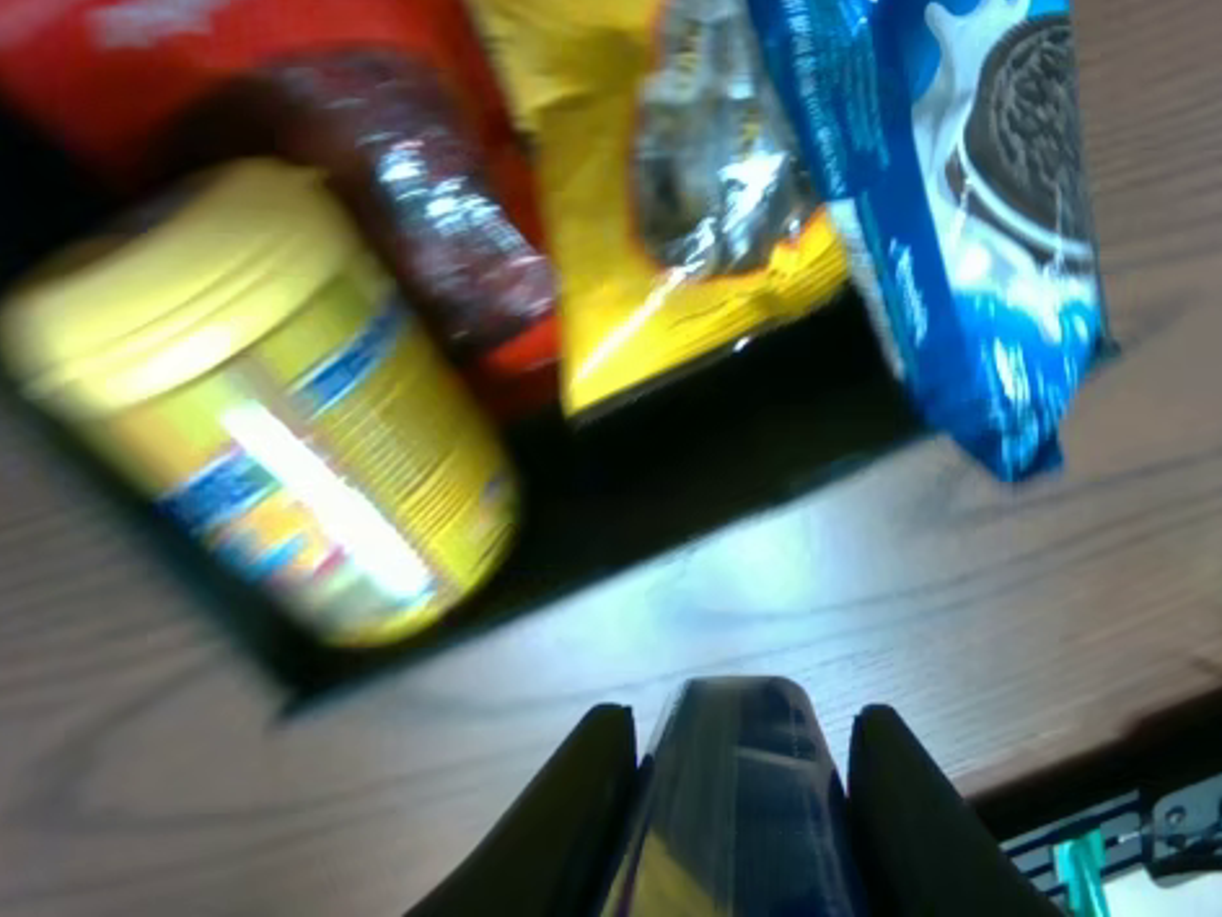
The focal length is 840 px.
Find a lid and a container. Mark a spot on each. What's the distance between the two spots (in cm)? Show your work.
Lid: pixel (143, 306), depth ≈ 13.3 cm
Container: pixel (213, 335), depth ≈ 13.6 cm
Difference across the image ≈ 1.0 cm
Depth difference = 13.6 - 13.3 = 0.3 cm
Straight-line distance = sqrt(difference across the image^2 + depth difference^2) = sqrt(1.0^2 + 0.3^2) = 1.0 cm
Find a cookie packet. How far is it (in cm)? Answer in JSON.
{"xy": [920, 71], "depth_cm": 13.0}
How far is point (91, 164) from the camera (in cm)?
16.4
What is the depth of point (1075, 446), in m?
0.288
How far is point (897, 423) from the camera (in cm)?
17.9
